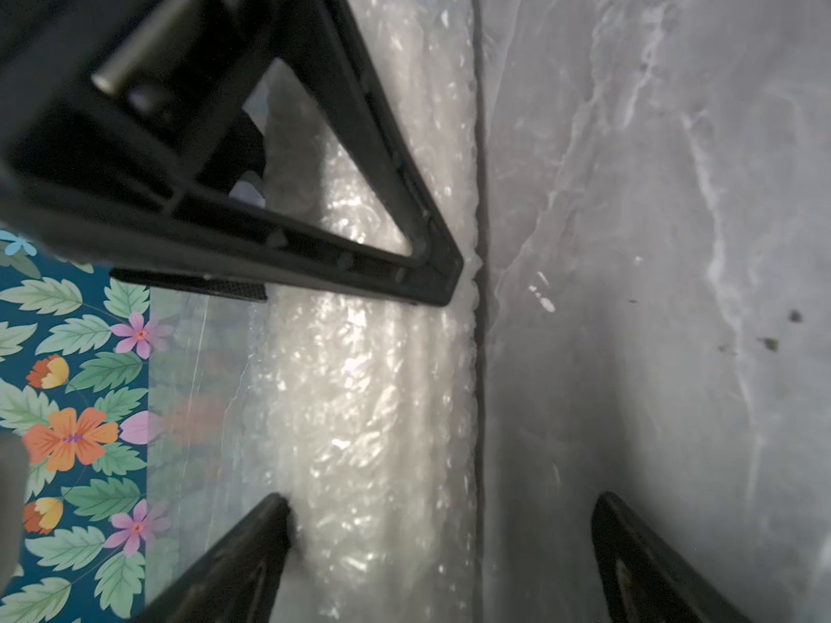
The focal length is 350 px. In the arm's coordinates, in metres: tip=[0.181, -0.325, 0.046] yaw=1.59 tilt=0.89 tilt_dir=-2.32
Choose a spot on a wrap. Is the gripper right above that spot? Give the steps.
Wrap: pixel (370, 404)
Spot straight below the gripper: (515, 476)
Gap right in the picture ≈ -0.013 m
Gap up in the picture ≈ 0.027 m
Picture right, in the arm's axes = (cos(yaw), sin(yaw)) = (cos(1.59), sin(1.59)) = (-0.019, 1.000)
Picture up, in the arm's axes = (-sin(yaw), cos(yaw)) = (-1.000, -0.019)
Move = gap right × picture right + gap up × picture up = -0.013 × (-0.019, 1.000) + 0.027 × (-1.000, -0.019) = (-0.027, -0.014) m
Goal = tip + move = (0.181, -0.325) + (-0.027, -0.014) = (0.154, -0.339) m
Distance to move = √((-0.027)² + (-0.014)²) = 0.030 m
Lined up (within 0.02 m)? 0.030 ≥ 0.02, so no
